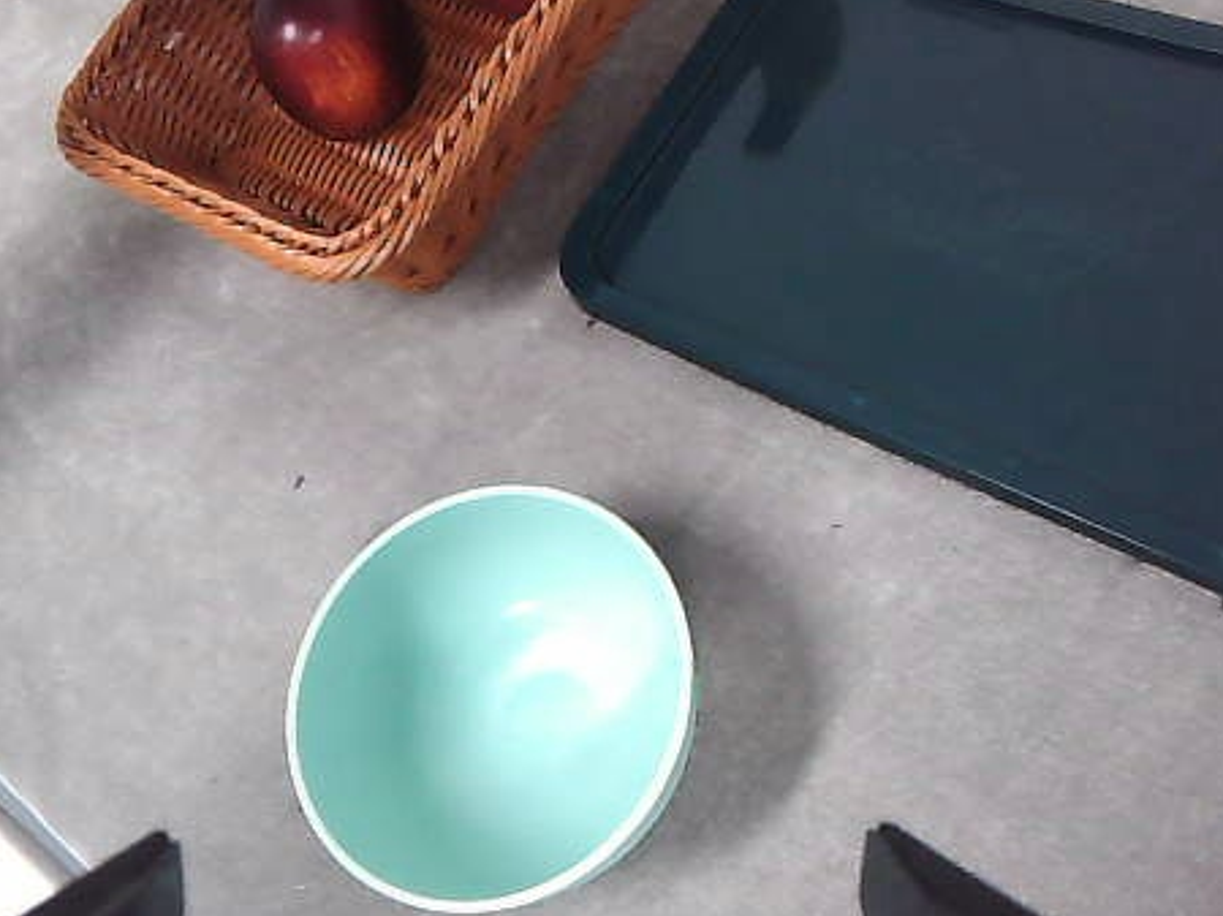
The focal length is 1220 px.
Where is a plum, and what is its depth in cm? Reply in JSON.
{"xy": [330, 39], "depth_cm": 44.6}
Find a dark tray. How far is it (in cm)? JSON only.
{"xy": [990, 237], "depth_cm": 38.1}
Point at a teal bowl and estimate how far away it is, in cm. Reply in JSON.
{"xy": [493, 697], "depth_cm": 38.5}
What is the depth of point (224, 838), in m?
0.410
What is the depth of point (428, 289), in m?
0.461
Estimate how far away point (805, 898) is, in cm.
33.5
